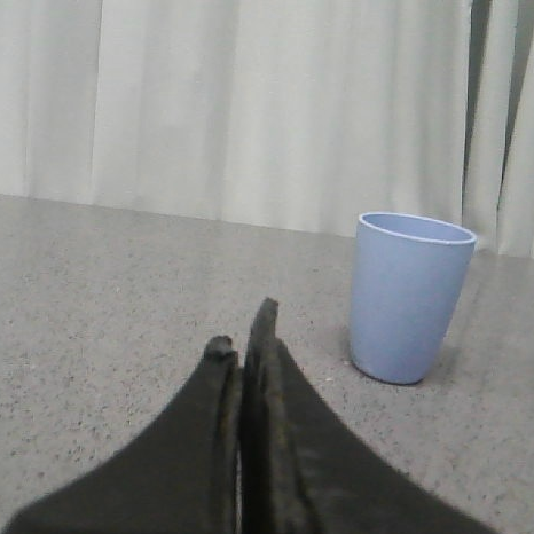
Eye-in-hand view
What's the grasp width for the cup, in cm? -> 6.8
what length is the cup
Report lengths in cm. -> 12.3
The cup is how far from the camera, in cm? -> 35.2
